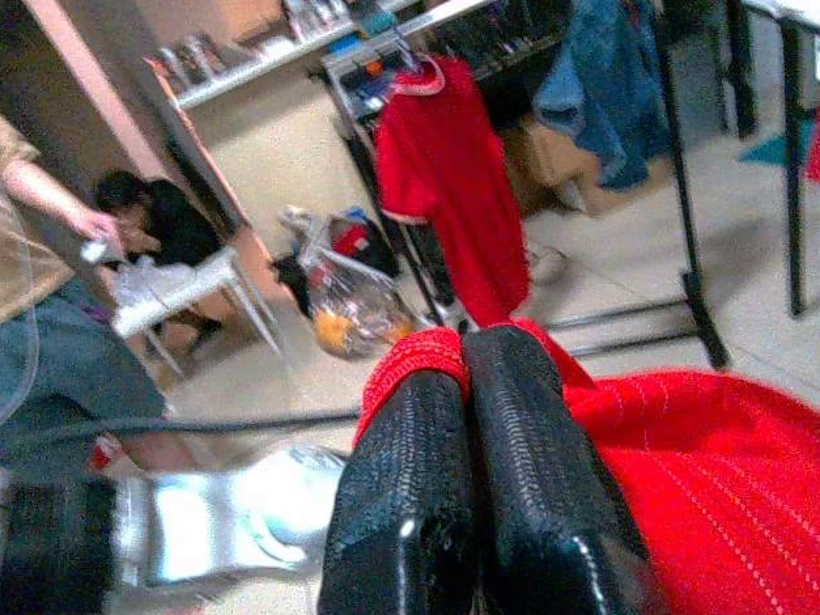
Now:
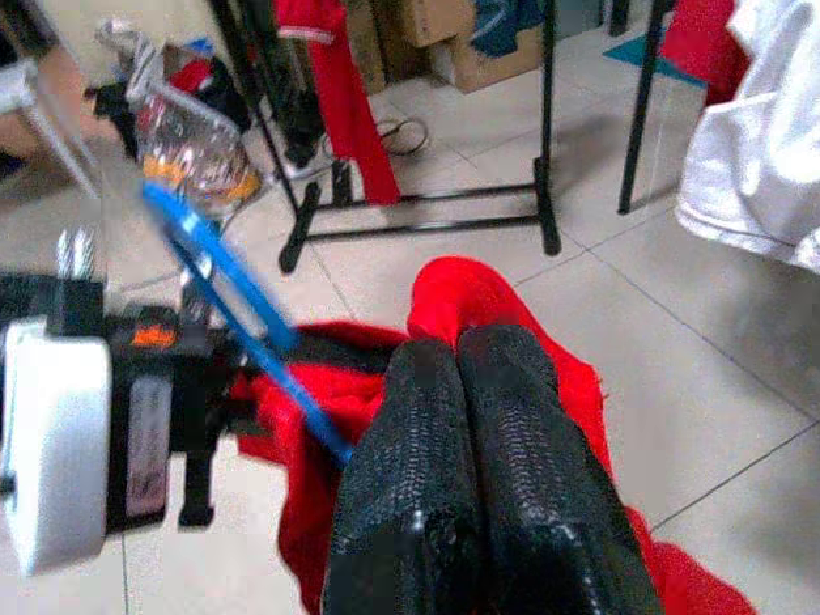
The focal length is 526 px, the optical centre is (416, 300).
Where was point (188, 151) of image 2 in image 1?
[352, 303]
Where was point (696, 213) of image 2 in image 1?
out of view
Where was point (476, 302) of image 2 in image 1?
moved
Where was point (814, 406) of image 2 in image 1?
out of view
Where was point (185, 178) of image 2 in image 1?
[352, 327]
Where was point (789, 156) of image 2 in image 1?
out of view
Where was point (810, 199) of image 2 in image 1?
out of view
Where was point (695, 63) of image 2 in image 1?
out of view
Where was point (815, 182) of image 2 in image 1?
out of view
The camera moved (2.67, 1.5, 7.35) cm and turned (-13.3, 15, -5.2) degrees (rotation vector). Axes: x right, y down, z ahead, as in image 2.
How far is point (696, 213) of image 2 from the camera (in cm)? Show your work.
In image 1: out of view, so can't triangulate
Estimated depth ≈ 40.4 cm
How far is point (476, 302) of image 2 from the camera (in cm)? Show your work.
In image 1: it moved, so can't triangulate
Estimated depth ≈ 11.2 cm
